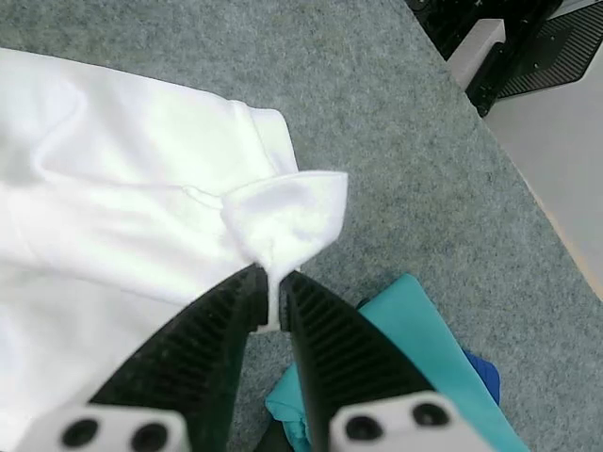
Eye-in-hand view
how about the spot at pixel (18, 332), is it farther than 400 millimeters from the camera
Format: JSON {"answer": false}
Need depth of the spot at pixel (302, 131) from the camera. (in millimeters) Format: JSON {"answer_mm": 276}
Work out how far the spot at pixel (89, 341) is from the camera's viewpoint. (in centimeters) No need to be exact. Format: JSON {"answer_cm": 20}
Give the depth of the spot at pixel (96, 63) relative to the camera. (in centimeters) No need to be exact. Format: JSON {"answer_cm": 23}
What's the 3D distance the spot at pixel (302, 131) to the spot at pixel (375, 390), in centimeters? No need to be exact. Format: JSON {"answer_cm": 21}
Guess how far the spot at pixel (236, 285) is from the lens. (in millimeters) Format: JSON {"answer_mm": 123}
